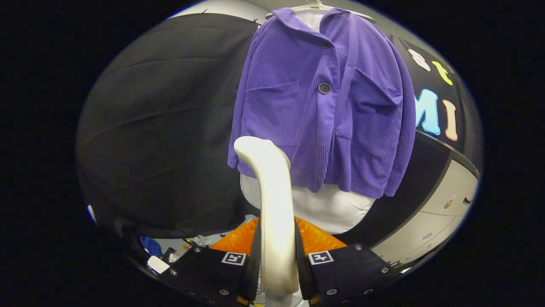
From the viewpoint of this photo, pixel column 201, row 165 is 77.2 centimeters away.
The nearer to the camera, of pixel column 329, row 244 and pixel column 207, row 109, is pixel column 329, row 244.
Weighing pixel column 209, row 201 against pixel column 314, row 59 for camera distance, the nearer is pixel column 314, row 59.
